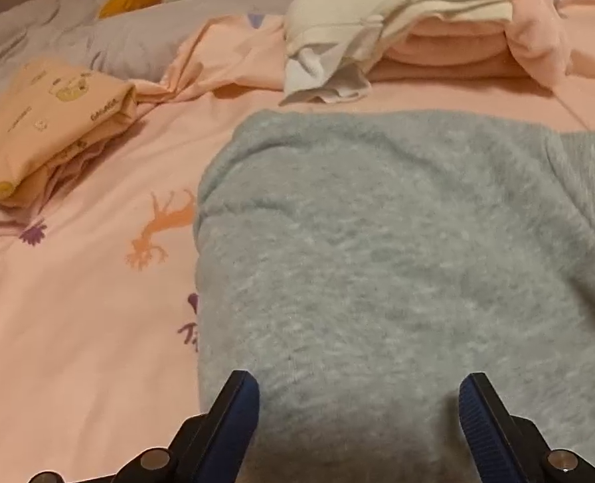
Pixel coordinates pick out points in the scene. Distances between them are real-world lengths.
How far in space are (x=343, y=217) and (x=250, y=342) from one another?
6.2cm

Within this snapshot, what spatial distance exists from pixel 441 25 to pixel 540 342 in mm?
298

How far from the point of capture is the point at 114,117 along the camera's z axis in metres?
0.345

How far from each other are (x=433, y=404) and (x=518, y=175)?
0.386 ft

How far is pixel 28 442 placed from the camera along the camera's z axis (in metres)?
0.166

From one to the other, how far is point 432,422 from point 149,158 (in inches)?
11.50

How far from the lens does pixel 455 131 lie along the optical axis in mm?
191

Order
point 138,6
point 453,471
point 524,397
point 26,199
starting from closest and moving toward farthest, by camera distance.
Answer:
point 453,471, point 524,397, point 26,199, point 138,6

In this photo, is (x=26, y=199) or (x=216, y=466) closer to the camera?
(x=216, y=466)

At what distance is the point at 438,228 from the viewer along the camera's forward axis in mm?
160

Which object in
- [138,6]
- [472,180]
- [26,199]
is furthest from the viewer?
[138,6]

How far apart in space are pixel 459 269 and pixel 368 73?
28.9 centimetres

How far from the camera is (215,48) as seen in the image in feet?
1.294

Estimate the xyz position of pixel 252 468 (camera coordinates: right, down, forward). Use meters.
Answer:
(-0.015, 0.065, 0.106)

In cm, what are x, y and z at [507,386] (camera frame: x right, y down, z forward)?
(7.4, 5.1, 12.5)

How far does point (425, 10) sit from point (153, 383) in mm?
336

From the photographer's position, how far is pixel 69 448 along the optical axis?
0.165m

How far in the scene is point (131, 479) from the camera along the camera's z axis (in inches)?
2.61

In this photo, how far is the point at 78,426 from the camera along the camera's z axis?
0.174m

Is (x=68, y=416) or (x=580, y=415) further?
(x=68, y=416)

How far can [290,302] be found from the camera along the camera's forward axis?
0.139 m

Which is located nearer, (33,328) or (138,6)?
(33,328)

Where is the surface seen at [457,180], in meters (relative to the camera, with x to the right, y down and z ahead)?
(0.072, -0.029, 0.175)
